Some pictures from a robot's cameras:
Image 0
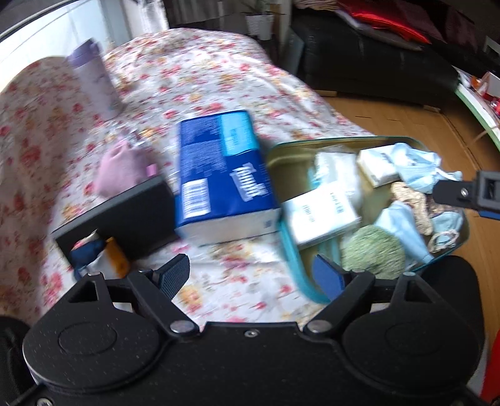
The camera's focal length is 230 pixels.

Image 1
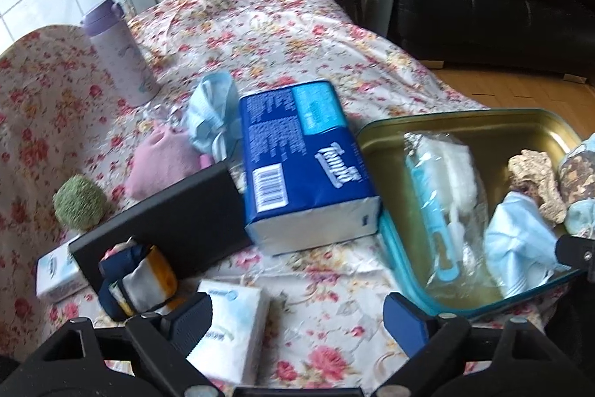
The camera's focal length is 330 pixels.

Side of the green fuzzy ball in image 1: left.
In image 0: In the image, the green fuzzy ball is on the right.
